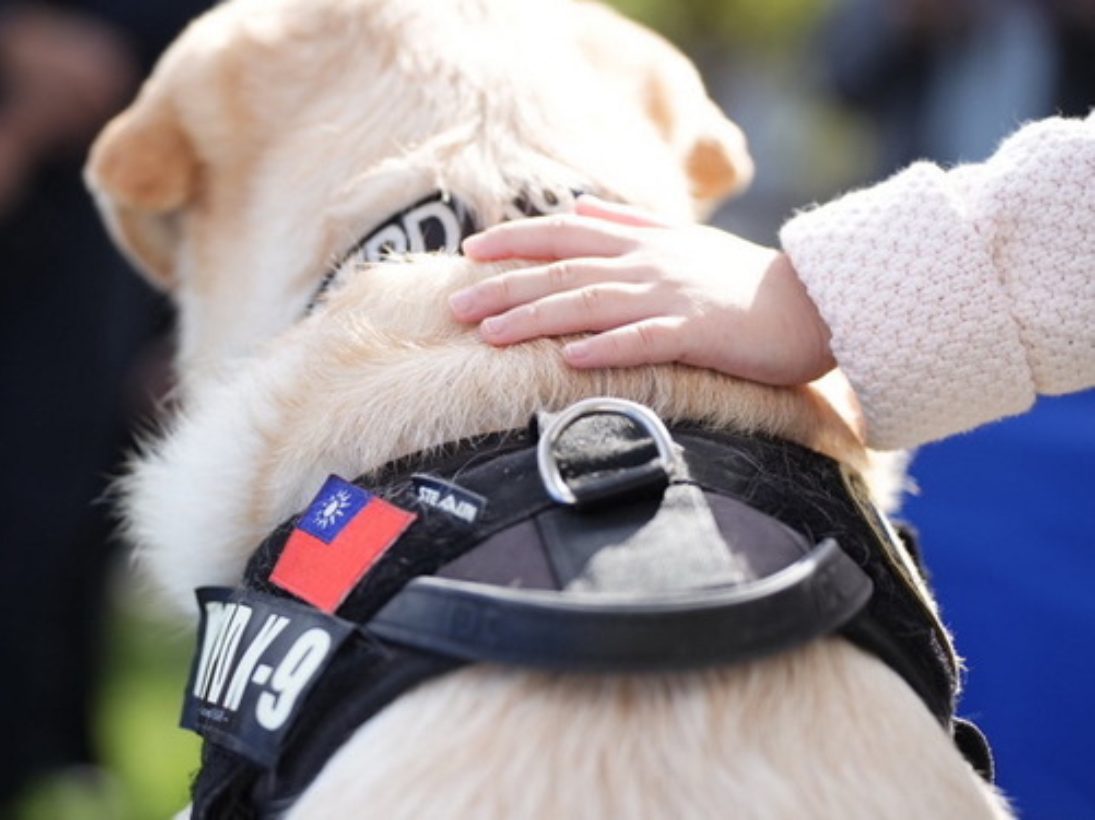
Q: How wide is the metal d-ring where the fingers would close on it?
A: The breadth of the metal d-ring is about 3.8 cm.
Q: Range to the k-9 patch at x=254, y=668?
A: The range from the camera to the k-9 patch at x=254, y=668 is 72.6 cm.
